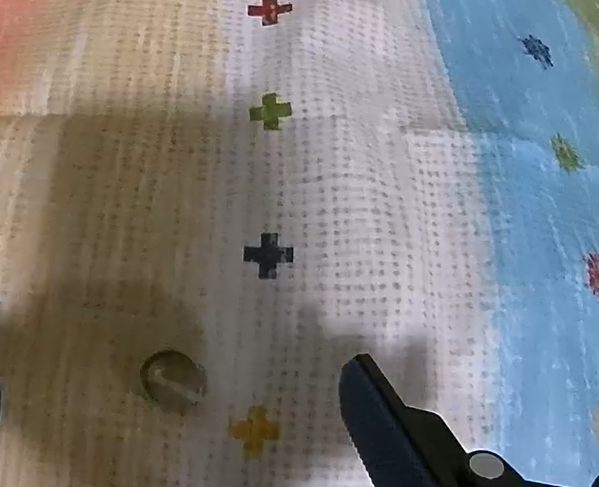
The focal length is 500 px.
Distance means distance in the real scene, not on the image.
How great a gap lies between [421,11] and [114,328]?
20.2cm

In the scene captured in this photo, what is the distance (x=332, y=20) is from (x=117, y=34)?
0.10 meters

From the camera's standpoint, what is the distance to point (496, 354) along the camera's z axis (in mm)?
164

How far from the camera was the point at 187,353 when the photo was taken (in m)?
0.15

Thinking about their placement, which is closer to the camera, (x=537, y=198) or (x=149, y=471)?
(x=149, y=471)

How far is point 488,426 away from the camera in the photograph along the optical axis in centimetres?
15.5

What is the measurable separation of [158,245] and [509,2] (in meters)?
0.23

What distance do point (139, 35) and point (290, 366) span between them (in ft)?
0.49

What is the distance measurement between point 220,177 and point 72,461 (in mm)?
107

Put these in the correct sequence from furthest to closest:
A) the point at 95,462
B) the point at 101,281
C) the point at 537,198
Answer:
the point at 537,198 → the point at 101,281 → the point at 95,462

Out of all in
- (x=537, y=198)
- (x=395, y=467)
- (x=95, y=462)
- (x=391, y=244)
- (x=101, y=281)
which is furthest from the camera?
(x=537, y=198)

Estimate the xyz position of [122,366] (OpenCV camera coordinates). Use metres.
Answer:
(-0.053, 0.038, 0.142)

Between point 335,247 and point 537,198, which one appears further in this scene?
point 537,198

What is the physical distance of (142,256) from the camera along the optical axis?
15.8 centimetres

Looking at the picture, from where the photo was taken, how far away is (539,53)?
23.3cm

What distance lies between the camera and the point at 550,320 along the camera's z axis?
174 mm

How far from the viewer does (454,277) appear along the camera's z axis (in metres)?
0.17

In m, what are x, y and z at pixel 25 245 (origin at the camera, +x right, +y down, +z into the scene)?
(-0.091, 0.001, 0.151)

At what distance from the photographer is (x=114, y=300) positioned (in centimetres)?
15.0

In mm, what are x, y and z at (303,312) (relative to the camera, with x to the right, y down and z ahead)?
(2, 22, 159)

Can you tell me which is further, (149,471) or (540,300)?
(540,300)

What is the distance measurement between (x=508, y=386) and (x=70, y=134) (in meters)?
0.18

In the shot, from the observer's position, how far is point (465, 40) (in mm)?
223
